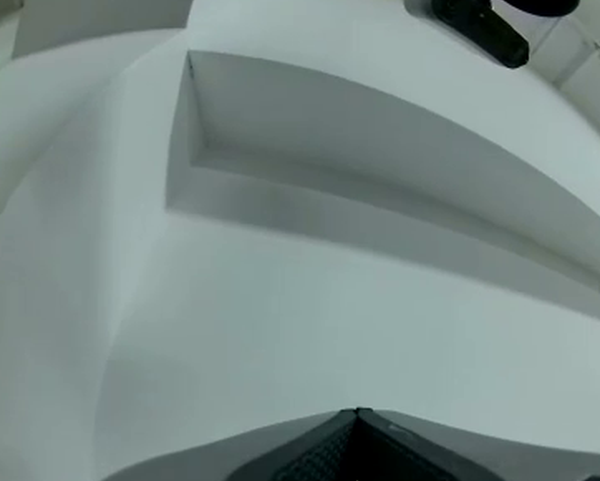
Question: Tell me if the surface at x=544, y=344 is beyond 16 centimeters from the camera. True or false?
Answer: true

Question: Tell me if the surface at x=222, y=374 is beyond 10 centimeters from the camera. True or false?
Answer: true

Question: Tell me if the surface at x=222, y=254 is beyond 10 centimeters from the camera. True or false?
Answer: true

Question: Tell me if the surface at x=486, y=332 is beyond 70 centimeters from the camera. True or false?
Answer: false

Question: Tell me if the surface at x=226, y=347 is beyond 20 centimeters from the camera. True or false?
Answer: true

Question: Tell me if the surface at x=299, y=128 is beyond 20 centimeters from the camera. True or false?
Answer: true

